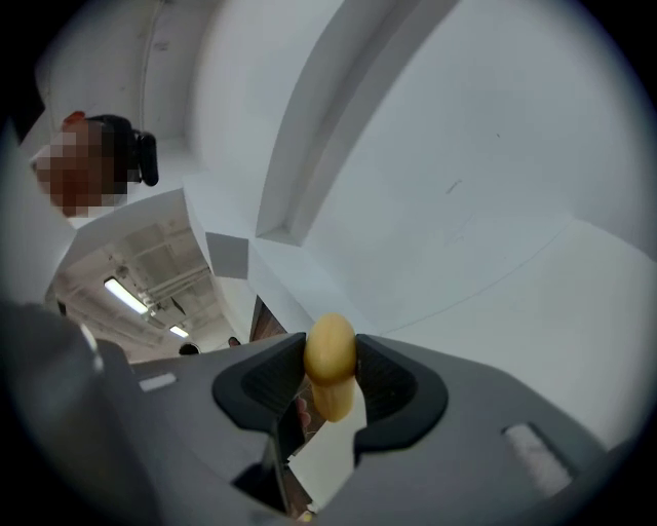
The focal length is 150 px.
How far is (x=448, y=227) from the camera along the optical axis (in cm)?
35.9

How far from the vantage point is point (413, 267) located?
1.531ft

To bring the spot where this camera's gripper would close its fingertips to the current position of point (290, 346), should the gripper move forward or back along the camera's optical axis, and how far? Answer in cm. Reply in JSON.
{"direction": "back", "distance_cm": 1.8}

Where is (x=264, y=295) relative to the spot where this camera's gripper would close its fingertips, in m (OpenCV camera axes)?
(-0.357, 0.158, 0.728)

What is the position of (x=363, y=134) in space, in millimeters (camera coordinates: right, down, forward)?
(106, -372, 386)

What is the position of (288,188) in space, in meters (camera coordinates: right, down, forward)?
(-0.163, -0.290, 0.602)

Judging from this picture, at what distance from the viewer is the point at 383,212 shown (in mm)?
458

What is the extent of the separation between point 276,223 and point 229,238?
0.24 m

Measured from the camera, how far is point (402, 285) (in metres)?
0.51

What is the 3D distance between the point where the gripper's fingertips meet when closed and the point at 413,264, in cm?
45.4

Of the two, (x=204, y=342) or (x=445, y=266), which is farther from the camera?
(x=204, y=342)

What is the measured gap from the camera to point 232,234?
639 millimetres

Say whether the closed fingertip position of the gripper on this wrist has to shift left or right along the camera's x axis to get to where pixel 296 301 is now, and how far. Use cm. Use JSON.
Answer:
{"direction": "left", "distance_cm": 12.2}

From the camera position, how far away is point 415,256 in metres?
0.45

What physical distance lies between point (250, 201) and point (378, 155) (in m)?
0.51

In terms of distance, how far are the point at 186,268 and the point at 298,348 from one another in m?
3.81

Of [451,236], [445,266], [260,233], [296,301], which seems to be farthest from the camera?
[260,233]

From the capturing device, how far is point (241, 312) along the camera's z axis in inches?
79.99

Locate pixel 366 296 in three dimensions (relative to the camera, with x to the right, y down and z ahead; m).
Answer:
(0.162, 0.160, 0.631)

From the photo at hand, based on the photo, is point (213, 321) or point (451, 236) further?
point (213, 321)

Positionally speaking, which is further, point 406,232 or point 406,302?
point 406,302

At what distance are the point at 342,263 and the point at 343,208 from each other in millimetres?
228

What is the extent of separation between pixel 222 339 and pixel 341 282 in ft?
21.69

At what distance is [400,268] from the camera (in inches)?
19.45

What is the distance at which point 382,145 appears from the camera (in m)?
0.37

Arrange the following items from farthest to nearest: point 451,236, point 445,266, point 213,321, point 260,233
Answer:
point 213,321 > point 260,233 > point 445,266 > point 451,236

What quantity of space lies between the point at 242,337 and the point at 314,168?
471.5 cm
